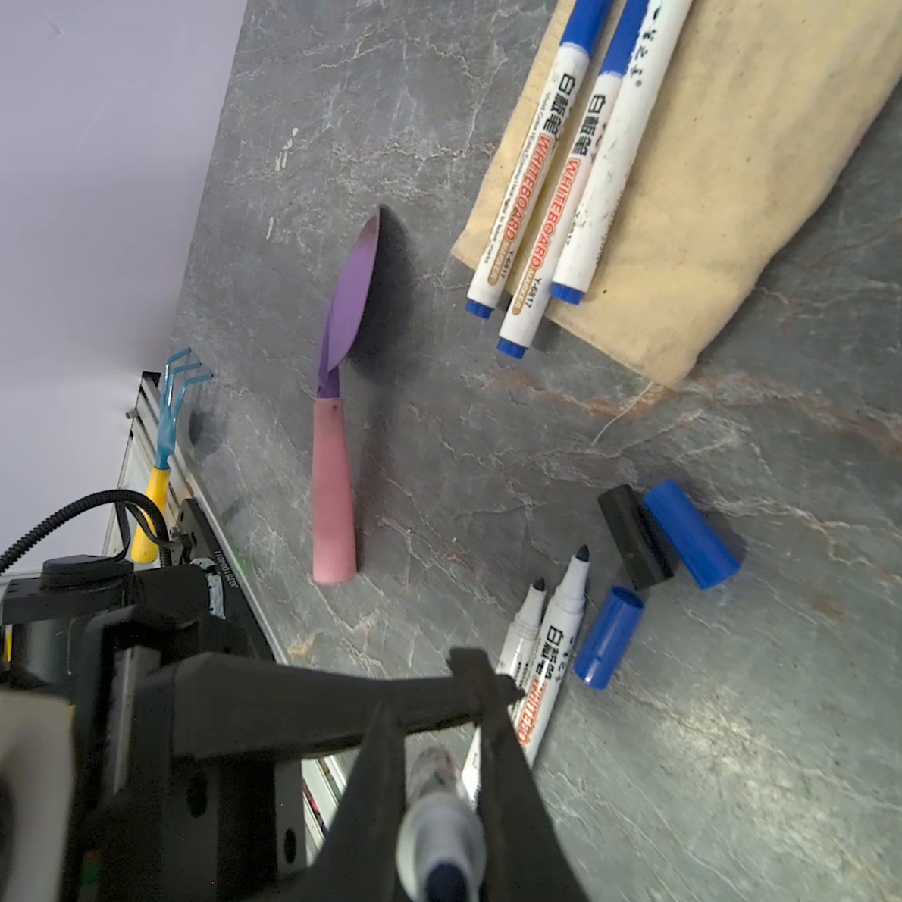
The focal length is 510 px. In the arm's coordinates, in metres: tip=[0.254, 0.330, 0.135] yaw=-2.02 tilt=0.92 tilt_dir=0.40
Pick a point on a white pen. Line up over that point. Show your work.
White pen: at (440, 853)
Where the gripper would land: (673, 611)
Gap right in the image ≈ 0.024 m (measured in the arm's xy plane; from this camera angle, the point appears left of the landing spot)
Gap up in the image ≈ 0.001 m
Image right, in the arm's axes = (cos(yaw), sin(yaw)) = (cos(-2.02), sin(-2.02)) = (-0.434, -0.901)
Image up, in the arm's axes = (-sin(yaw), cos(yaw)) = (0.901, -0.434)
Move = gap right * image right + gap up * image up = 0.024 * (-0.434, -0.901) + 0.001 * (0.901, -0.434) = (-0.010, -0.022) m
New position = tip + move = (0.254, 0.330) + (-0.010, -0.022) = (0.244, 0.308) m
Distance to move = sqrt((-0.010)^2 + (-0.022)^2) = 0.024 m
Already lined up (within 0.02 m)? 0.024 >= 0.02, so no
